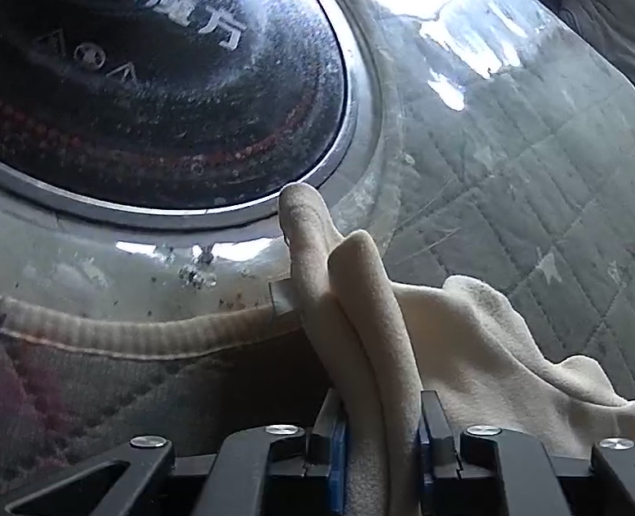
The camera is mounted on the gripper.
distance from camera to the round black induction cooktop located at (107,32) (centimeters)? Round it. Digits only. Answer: 21
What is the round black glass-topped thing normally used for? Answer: It is normally used for heating and cooking food.
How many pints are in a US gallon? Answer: Eight pints
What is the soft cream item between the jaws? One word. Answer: Cloth
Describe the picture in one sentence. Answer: A gripper with dark jaws holds a folded cream cloth beside a round black cooktop on a table with a grey quilted cover.
